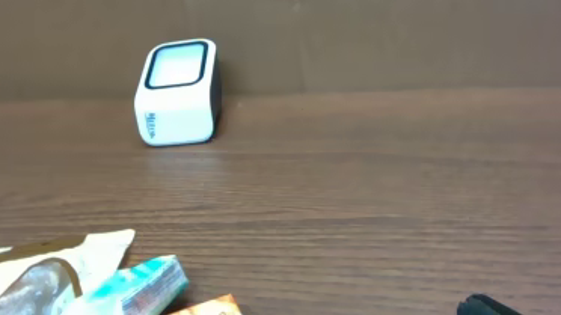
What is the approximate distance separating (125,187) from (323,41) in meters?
0.294

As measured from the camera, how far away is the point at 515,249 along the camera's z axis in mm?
357

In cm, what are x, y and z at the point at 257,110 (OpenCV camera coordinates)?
(-3.1, -5.9, 61.3)

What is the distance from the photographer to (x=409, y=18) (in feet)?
1.841

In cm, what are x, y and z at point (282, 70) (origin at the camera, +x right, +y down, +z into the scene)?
(0.1, -11.4, 63.7)

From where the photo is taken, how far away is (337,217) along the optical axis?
41.0cm

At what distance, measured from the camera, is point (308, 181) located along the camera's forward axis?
46.2 centimetres

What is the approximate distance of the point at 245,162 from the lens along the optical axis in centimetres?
50.7

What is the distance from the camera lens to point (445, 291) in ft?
1.086

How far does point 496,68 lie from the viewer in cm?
56.4

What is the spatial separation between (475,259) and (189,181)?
0.870 ft

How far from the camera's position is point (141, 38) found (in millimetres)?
673

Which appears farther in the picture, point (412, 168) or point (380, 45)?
point (380, 45)

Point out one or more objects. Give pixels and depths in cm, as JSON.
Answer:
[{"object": "scanner", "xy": [178, 92], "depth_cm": 54.0}]

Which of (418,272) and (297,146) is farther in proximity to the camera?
(297,146)

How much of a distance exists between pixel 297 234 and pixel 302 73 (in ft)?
0.946

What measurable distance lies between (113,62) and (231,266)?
1.491 ft

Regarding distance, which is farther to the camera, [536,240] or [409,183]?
[409,183]
